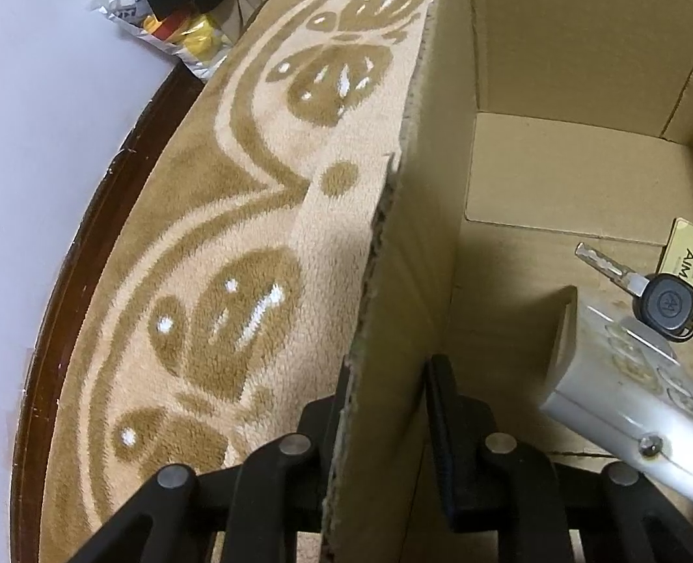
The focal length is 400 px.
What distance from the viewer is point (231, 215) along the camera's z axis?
258mm

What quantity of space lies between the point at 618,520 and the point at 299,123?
0.280 metres

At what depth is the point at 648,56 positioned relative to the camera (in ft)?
0.390

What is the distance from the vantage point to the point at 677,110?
137 mm

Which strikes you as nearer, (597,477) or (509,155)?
(597,477)

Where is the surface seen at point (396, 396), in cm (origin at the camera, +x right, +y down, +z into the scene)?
(1.2, 2.9, 9.7)

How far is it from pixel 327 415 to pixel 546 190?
0.495 ft

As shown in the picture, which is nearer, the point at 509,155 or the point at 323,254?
the point at 509,155

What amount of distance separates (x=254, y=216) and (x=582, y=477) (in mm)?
230

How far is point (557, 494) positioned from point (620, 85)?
0.182 metres

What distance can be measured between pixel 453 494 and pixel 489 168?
16.2cm

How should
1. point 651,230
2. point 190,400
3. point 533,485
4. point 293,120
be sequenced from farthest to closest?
1. point 293,120
2. point 190,400
3. point 651,230
4. point 533,485

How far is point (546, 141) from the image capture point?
0.181 metres

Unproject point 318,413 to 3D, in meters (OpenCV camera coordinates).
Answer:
(-0.007, 0.032, 0.094)

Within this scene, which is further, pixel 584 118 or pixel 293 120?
pixel 293 120

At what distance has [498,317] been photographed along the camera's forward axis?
165mm

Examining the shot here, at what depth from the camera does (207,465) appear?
0.200m

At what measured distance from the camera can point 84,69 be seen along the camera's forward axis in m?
0.741

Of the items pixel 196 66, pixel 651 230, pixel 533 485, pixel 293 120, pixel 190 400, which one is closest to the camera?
pixel 533 485

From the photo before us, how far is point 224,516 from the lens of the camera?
68 mm

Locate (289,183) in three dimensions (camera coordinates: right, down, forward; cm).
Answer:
(-3.7, -6.2, 25.1)

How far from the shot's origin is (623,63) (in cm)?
12.9

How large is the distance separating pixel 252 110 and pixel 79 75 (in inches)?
32.73
